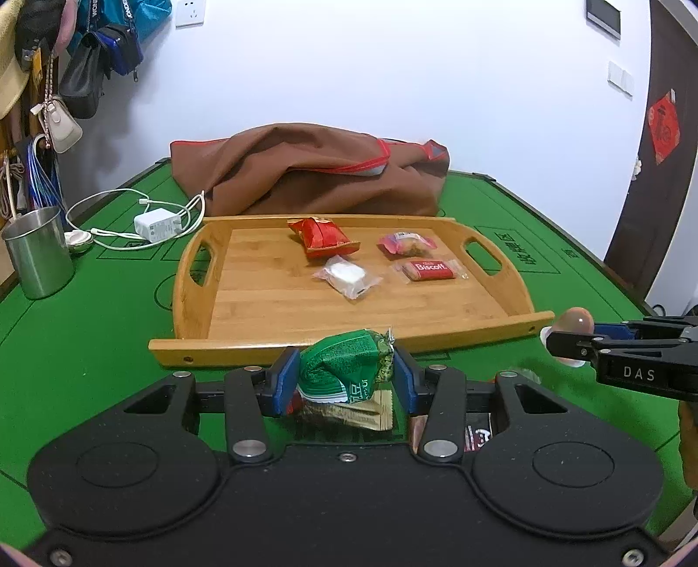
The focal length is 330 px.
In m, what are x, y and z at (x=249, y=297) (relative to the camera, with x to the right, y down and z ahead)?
(-0.094, 0.021, 0.304)

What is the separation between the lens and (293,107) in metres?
0.789

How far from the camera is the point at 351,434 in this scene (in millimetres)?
201

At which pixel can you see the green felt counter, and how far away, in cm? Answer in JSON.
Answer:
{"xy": [87, 349], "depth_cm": 22.5}

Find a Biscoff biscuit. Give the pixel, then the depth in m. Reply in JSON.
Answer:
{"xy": [430, 271], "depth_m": 0.361}

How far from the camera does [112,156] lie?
0.776 meters

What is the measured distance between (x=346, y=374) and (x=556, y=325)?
0.572 feet

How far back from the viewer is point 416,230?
0.472 metres

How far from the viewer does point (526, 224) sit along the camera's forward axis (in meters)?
0.606

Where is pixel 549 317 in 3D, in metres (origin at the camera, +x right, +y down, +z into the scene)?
(0.208, 0.043, 0.287)

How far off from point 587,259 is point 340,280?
1.637 feet

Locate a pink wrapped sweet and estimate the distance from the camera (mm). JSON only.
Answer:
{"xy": [406, 242], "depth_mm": 393}

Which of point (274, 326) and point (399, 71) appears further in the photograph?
point (399, 71)

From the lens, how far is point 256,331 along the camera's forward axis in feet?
0.879

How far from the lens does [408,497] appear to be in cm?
4.7

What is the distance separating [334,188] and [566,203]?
39.88 inches

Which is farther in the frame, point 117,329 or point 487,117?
point 487,117

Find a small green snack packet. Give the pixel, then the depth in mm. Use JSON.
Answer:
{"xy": [345, 371], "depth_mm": 142}

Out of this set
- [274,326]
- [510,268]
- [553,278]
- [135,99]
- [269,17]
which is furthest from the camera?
[135,99]

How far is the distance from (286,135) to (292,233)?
0.512 feet

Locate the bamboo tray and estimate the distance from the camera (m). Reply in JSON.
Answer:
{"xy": [279, 305], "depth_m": 0.298}

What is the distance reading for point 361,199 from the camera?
0.453 m

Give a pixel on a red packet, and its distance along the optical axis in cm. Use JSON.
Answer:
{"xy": [323, 238], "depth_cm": 35.8}
